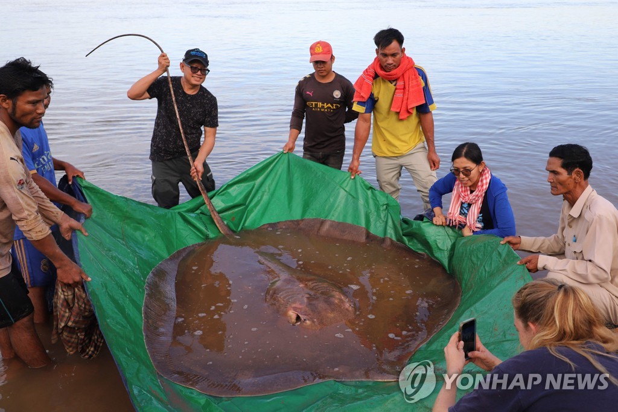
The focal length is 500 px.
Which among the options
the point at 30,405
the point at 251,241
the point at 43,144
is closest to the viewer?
the point at 30,405

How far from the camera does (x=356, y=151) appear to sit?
4996 mm

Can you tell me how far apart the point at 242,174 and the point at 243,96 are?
748 centimetres

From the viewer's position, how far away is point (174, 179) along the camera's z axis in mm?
5094

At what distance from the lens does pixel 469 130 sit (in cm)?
948

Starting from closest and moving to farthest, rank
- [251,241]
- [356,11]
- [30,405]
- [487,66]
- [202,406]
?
[202,406], [30,405], [251,241], [487,66], [356,11]

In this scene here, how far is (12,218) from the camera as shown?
272 cm

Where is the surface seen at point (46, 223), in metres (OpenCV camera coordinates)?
(-1.71, 0.11, 3.24)

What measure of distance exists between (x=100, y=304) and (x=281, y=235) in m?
1.88

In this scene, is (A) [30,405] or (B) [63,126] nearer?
(A) [30,405]

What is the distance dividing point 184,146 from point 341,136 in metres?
1.71

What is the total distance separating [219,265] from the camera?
3.95 meters

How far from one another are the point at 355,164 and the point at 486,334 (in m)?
2.25

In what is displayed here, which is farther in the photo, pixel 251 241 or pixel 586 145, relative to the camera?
pixel 586 145

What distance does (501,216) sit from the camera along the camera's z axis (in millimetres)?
4000

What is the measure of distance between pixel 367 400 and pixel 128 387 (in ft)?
3.97

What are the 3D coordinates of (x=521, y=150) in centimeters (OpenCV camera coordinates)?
(359, -94, 839)

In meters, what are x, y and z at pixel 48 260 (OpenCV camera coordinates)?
(-1.84, 0.39, 3.50)

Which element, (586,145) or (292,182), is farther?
(586,145)

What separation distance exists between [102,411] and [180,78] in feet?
10.3

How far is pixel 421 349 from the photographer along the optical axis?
291 centimetres

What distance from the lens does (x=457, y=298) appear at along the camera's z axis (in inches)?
138

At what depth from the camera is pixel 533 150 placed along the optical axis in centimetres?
836
